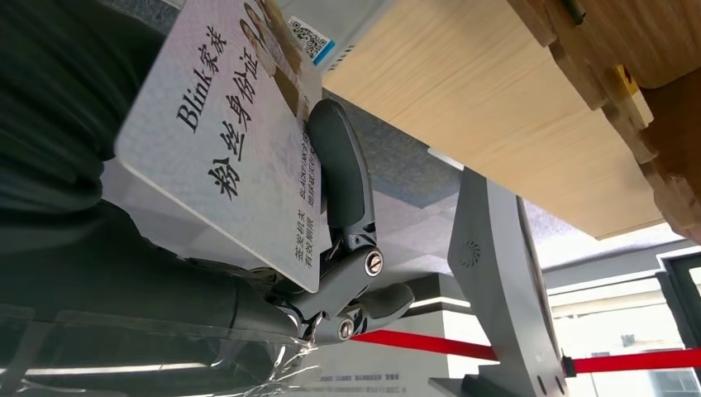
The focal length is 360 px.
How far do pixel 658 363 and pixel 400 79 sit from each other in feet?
4.461

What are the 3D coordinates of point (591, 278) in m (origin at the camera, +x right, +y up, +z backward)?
(2.019, -0.627, -2.940)

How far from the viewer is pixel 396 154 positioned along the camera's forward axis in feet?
5.084

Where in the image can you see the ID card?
[235, 158]

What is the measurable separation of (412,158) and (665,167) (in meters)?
1.476

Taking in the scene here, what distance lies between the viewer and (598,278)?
2.897 m

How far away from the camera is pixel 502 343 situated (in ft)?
3.353

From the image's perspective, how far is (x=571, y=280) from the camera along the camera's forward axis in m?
3.054

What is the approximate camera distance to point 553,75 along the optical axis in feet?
0.730

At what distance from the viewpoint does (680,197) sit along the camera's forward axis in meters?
0.115

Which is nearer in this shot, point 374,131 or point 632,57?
point 632,57

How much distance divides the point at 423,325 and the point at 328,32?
2997mm

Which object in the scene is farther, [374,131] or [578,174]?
[374,131]

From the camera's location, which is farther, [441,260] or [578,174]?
[441,260]

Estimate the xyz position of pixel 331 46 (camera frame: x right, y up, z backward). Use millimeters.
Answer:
(-8, 74, -168)

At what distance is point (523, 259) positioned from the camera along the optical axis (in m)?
1.218

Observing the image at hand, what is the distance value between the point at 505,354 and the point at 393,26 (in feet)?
3.471

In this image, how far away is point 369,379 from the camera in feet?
10.276
